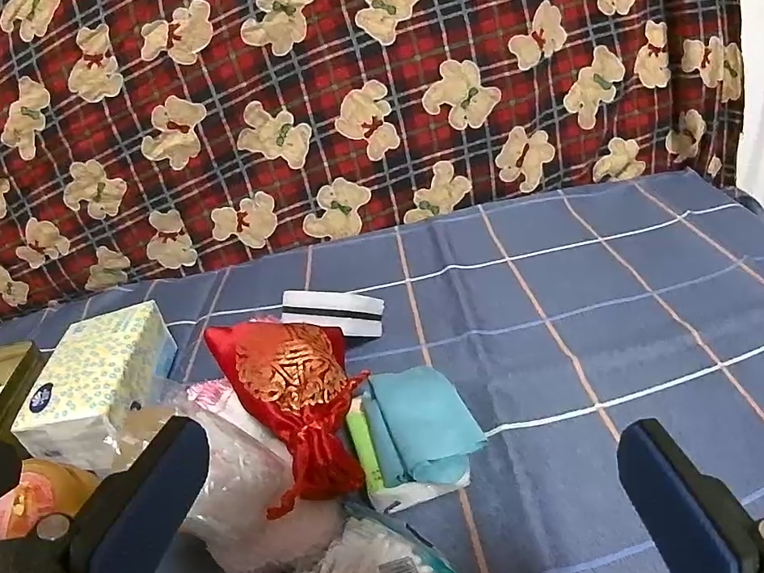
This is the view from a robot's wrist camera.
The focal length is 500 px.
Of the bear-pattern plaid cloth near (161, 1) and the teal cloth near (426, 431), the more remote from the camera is the bear-pattern plaid cloth.
